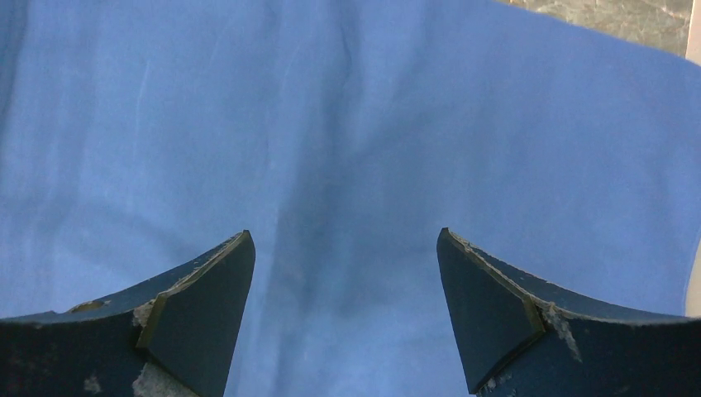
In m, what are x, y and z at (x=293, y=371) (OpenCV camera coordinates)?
(-0.030, 0.092, 0.190)

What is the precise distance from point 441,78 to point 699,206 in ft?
0.659

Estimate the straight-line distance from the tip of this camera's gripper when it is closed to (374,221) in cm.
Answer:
5.4

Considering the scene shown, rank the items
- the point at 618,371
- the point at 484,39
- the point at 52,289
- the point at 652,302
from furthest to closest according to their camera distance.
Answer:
the point at 652,302 > the point at 484,39 > the point at 52,289 > the point at 618,371

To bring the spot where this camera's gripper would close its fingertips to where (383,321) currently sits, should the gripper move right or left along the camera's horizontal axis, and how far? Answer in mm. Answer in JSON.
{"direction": "right", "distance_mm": 21}

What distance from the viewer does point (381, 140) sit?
0.201m

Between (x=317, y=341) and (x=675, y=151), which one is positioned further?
(x=675, y=151)

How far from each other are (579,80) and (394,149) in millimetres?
131

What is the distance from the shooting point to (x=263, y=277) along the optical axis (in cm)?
18.9

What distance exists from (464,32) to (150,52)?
17.4 centimetres

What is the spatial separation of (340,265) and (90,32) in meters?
0.172

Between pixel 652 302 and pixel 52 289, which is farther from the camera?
pixel 652 302

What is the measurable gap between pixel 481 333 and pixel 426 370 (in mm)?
119

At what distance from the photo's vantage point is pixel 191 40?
0.600 ft

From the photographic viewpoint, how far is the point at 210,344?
101 millimetres

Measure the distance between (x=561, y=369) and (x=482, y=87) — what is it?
18.3 centimetres

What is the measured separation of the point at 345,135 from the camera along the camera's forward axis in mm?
198

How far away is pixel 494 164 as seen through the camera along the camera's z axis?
214 mm

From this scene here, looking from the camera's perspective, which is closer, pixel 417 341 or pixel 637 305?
pixel 417 341

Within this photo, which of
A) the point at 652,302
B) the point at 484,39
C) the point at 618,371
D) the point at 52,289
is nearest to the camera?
the point at 618,371

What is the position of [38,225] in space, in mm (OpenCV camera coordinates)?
(-149, 12, 170)

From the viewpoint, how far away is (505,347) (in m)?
0.086

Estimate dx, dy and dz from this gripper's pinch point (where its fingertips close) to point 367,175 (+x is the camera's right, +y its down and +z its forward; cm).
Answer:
(1.2, -3.0, 5.0)

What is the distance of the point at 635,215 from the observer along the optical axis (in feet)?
0.761

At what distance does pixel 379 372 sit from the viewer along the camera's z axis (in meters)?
0.198

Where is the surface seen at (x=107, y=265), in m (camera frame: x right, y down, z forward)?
(-0.119, 0.032, 0.176)

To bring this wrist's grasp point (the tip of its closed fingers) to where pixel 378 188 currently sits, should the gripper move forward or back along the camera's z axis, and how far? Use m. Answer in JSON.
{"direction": "forward", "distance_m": 0.052}
